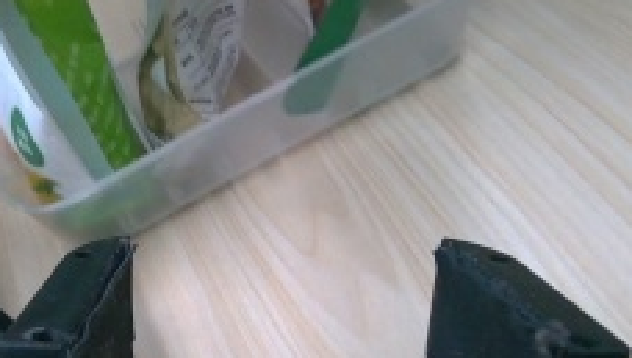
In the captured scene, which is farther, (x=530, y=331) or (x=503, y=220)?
(x=503, y=220)

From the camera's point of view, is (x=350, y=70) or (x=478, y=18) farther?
(x=478, y=18)

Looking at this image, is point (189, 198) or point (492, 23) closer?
point (189, 198)

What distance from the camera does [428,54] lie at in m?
0.289

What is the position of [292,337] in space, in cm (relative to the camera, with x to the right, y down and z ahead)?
(-0.9, 6.3, 23.7)

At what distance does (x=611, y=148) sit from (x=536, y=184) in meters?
0.034

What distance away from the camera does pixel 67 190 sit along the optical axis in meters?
0.234

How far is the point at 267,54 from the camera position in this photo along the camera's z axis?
33.7cm

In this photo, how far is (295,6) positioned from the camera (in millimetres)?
355

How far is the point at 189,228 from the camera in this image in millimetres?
278

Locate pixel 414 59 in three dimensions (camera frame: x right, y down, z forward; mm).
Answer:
(43, -53, 287)

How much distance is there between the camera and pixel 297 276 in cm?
25.3

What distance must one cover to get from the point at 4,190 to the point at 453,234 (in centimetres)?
18.4

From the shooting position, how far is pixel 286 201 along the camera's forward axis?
27.8 cm

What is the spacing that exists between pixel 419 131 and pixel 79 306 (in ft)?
0.765

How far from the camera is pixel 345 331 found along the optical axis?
23.6cm

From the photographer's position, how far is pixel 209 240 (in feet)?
0.890

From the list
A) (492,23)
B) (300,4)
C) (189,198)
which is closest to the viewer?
(189,198)

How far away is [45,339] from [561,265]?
214 millimetres

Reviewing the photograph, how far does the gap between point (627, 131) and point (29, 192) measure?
9.98 inches

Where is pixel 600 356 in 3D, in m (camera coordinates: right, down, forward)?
(0.032, 0.020, 0.072)

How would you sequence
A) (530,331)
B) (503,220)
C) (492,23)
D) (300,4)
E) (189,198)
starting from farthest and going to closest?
(300,4) → (492,23) → (189,198) → (503,220) → (530,331)

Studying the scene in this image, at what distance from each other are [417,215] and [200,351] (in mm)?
107
